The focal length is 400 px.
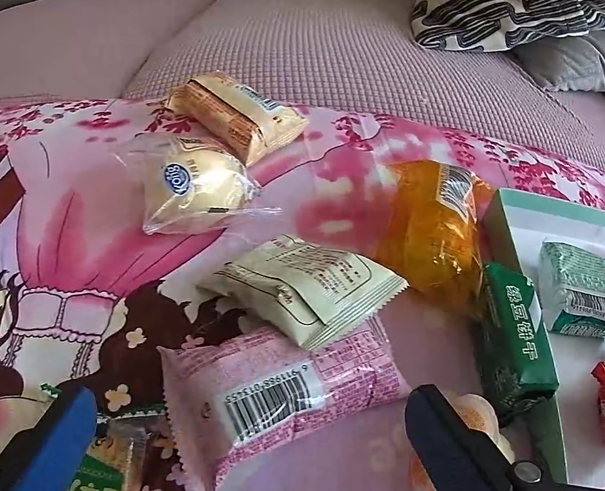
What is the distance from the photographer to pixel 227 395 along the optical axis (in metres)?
0.136

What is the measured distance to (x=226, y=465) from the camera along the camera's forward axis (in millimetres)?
128

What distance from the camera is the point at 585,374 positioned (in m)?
0.187

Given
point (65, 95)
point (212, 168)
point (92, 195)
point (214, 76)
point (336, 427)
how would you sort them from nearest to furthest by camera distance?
point (336, 427), point (212, 168), point (92, 195), point (214, 76), point (65, 95)

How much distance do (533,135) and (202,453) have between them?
16.33 inches

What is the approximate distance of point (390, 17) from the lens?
19.94 inches

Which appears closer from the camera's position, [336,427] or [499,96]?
[336,427]

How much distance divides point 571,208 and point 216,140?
0.269m

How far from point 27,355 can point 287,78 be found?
1.079 ft

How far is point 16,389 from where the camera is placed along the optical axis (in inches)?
5.98

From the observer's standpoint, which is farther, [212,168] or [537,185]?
[537,185]

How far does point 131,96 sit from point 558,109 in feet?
1.640

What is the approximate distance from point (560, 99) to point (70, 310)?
561 millimetres

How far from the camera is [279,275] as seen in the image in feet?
0.564

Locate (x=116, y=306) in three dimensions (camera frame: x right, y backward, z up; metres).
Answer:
(-0.095, -0.188, -0.031)

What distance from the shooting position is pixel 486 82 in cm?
40.5

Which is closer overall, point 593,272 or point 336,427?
point 336,427

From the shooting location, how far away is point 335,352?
0.156 m

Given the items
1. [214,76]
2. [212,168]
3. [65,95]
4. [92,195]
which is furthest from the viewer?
[65,95]

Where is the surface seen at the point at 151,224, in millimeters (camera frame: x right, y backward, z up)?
(-72, -182, 11)

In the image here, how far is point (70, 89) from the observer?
389 millimetres

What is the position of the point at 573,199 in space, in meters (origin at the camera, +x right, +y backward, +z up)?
(0.240, -0.294, 0.045)

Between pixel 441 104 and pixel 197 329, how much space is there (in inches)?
12.84
